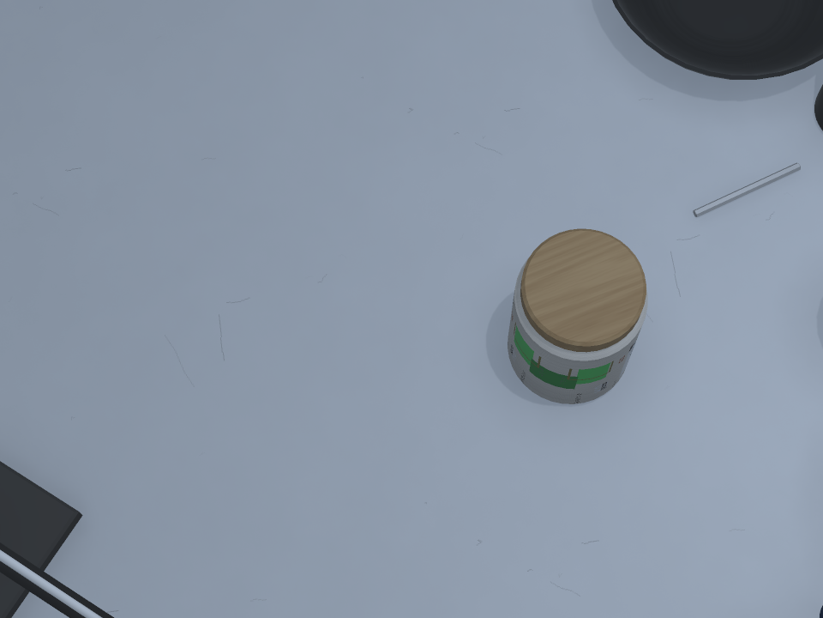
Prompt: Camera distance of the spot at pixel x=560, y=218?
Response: 108.3 centimeters

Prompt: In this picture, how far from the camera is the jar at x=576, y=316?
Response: 93.5 centimeters

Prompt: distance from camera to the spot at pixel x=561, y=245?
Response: 94.9 centimeters

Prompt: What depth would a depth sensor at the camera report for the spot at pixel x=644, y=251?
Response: 107.4 centimeters

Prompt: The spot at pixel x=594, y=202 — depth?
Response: 108.6 centimeters

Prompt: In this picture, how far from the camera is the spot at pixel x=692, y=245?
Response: 107.5 centimeters

